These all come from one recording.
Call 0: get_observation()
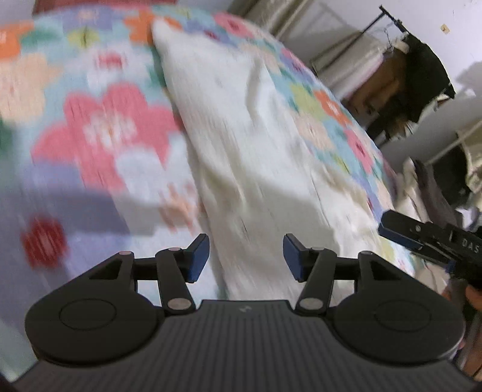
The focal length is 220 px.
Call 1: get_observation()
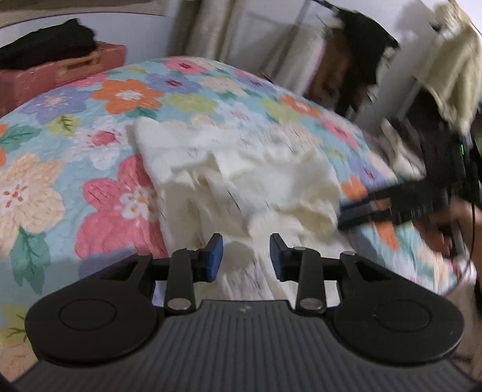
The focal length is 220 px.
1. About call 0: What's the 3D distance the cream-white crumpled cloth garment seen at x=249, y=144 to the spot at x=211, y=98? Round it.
Around 9 centimeters
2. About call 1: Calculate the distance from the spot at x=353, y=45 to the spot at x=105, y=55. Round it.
Around 113 centimeters
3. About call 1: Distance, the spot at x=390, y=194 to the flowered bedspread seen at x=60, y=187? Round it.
Around 42 centimeters
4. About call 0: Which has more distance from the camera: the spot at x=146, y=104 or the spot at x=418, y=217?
The spot at x=418, y=217
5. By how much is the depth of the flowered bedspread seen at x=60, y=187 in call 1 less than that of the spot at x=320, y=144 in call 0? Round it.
28 centimeters
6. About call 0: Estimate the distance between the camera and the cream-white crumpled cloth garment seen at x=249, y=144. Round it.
Around 31 centimeters
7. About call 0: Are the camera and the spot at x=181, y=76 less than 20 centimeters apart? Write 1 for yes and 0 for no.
0
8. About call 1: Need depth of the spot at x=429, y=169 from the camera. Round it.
Around 23 centimeters
